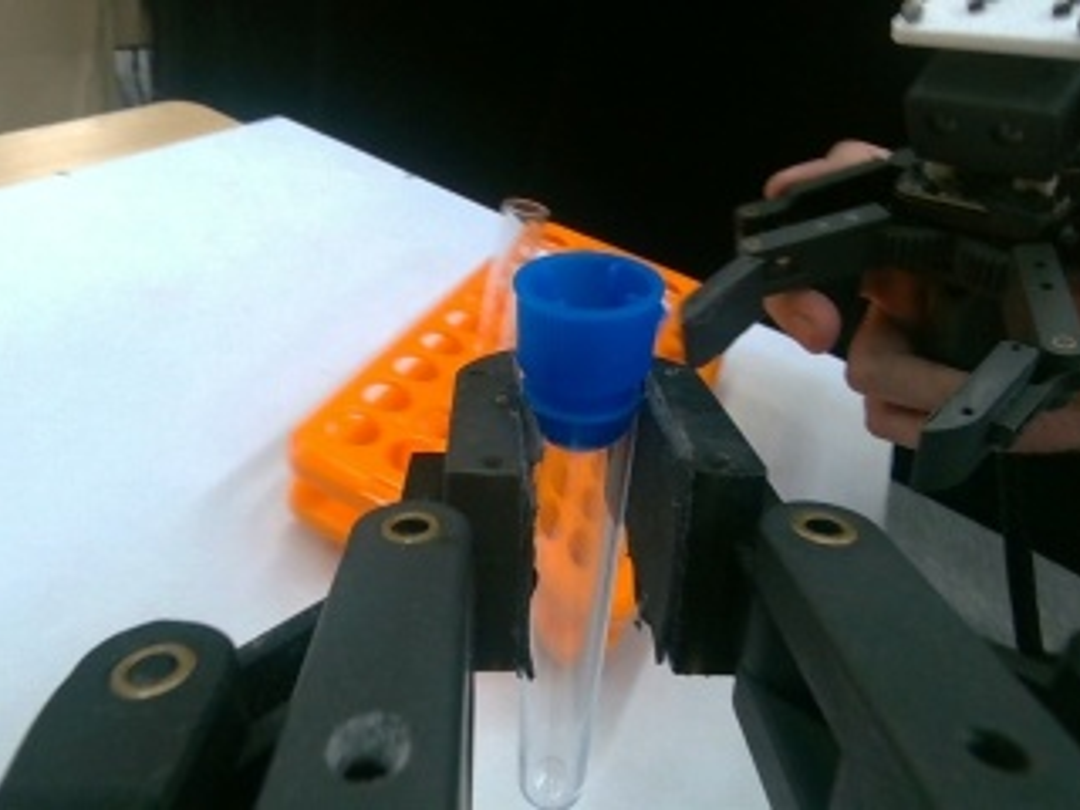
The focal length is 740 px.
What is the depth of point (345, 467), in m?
0.237
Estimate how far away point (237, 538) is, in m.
0.263
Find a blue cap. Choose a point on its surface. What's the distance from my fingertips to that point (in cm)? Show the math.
Where the fingertips would meet: at (560, 417), depth ≈ 11.2 cm
Blue cap: at (588, 291), depth ≈ 9.9 cm
Ahead = object depth - fingertip depth = 9.9 - 11.2 = -1.3 cm
Right of the fingertips ≈ 0.3 cm
Down from the fingertips ≈ -1.7 cm
Total distance = √(ahead² + right² + down²) = √((-1.3)² + 0.3² + (-1.7)²) = 2.2 cm
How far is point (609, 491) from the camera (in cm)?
10.0
